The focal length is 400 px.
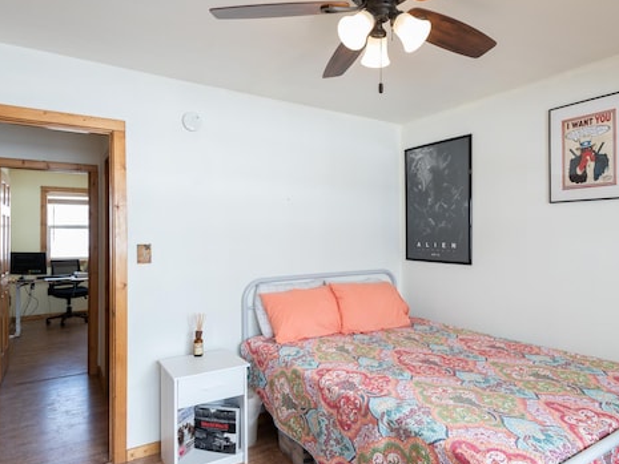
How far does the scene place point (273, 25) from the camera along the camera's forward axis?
2.01 meters

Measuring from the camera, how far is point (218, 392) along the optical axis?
2.41 metres

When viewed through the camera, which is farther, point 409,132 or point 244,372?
point 409,132

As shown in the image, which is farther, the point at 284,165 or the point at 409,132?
the point at 409,132

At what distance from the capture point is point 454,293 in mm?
3335

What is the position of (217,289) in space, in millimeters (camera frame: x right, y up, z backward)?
(-658, -413, -2867)

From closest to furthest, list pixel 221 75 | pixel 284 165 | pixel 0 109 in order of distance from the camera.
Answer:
pixel 0 109 → pixel 221 75 → pixel 284 165

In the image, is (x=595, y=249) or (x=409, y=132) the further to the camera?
(x=409, y=132)

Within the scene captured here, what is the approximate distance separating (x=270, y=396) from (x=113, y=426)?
1.00m

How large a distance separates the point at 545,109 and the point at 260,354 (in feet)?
8.32

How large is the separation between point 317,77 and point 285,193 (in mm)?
922

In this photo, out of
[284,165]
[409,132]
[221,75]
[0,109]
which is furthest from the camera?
[409,132]

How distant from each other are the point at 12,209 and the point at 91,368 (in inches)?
152

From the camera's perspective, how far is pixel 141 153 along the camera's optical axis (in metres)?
2.60

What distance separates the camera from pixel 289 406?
227 centimetres

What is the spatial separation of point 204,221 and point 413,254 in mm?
1957

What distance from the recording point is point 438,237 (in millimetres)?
3472

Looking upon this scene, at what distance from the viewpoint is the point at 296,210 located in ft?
10.7

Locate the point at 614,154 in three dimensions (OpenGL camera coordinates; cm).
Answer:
(183, 46, -236)

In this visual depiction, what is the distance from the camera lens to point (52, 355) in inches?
186

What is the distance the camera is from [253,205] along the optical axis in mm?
3038

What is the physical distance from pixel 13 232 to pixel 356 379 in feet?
22.1

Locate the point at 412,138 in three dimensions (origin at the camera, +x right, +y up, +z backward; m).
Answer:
(0.97, 0.88, -3.73)
